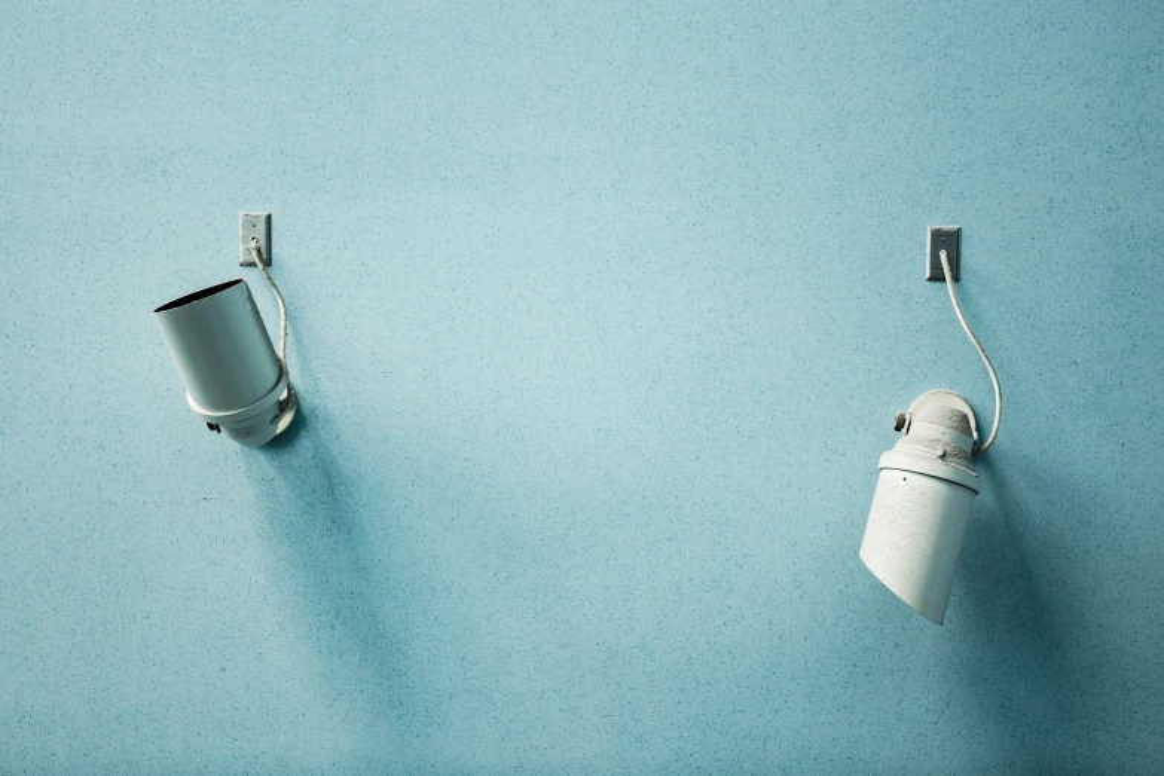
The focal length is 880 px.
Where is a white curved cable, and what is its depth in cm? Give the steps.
Location: (980, 353)
Endpoints: (944, 251), (998, 434)
Apparent span = sqrt((998 - 944)^2 + (434 - 251)^2) = 191 px
Actual span: about 38.0 cm
Depth = focal length * actual span / apparent span = 880 * 38.0 / 191 = 175.1 cm
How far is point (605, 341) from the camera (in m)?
1.79
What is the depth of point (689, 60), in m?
1.77
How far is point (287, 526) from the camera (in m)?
1.80
